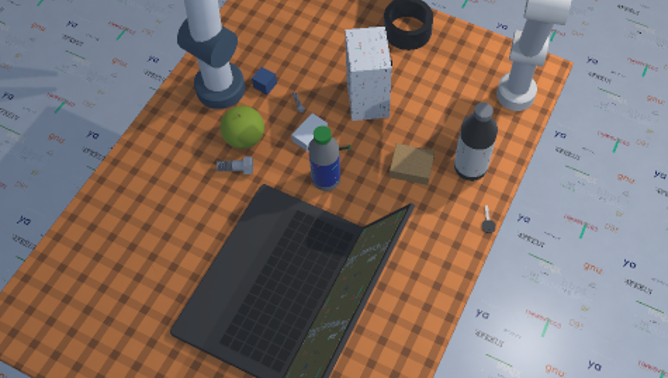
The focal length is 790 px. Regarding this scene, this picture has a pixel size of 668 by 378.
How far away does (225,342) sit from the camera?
130.9 cm

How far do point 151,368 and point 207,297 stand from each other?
14.0 cm

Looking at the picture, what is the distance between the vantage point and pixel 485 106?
1291 millimetres

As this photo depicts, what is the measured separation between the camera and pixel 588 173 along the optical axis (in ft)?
7.67

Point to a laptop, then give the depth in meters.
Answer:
(287, 288), 1.348 meters

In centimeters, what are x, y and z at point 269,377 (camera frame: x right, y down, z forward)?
(-10.0, 29.6, 128.1)

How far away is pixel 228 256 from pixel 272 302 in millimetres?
114

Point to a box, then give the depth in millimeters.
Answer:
(367, 73), 1379 millimeters

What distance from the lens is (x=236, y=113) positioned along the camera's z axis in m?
1.44

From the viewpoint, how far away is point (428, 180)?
142.5 centimetres

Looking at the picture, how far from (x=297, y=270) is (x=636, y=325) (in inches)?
46.62

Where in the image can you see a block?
(265,80)

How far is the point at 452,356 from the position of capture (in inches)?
82.80

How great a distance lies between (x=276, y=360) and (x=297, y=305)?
0.10 metres

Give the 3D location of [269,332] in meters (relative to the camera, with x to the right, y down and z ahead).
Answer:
(-0.103, 0.232, 1.313)

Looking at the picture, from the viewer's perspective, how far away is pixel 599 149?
7.792 ft

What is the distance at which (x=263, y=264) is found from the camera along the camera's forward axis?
1.37m
